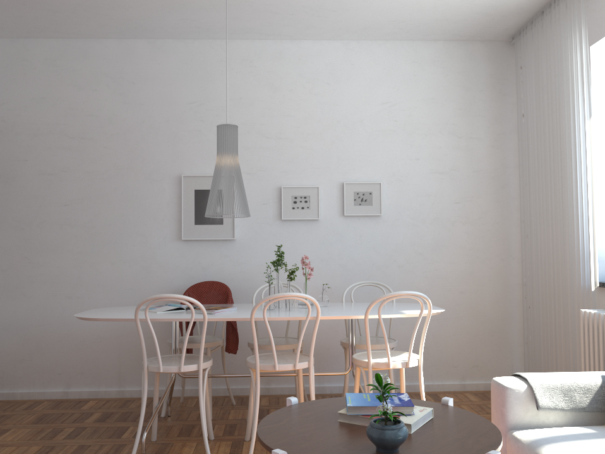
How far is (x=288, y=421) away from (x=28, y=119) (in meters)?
4.00

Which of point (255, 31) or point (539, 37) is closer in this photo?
point (539, 37)

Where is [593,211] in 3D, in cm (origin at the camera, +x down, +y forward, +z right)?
(-10, 349, 181)

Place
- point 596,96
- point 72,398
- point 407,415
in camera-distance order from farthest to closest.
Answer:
point 72,398 → point 596,96 → point 407,415

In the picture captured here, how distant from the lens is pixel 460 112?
4706mm

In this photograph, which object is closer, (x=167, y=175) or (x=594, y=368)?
(x=594, y=368)

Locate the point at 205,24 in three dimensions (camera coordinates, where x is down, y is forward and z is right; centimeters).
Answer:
(-156, 435, -75)

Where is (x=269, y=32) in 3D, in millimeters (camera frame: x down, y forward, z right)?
(-1558, 4512, -266)

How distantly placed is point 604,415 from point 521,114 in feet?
9.24

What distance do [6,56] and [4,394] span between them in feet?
8.89

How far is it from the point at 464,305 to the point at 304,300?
2.07 metres

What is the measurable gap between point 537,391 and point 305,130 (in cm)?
298

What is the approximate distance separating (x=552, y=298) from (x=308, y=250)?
6.11ft

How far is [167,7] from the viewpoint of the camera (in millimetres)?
4037

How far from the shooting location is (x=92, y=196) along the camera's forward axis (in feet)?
14.9

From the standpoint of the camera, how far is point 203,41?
464cm

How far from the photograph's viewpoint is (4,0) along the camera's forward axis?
3.90 meters

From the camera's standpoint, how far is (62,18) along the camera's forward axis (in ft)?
13.8

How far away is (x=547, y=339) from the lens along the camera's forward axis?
405 cm

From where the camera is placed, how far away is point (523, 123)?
4436 mm

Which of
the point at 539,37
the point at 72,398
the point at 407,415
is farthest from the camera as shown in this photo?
the point at 72,398

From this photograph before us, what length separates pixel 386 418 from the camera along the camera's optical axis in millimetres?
1270
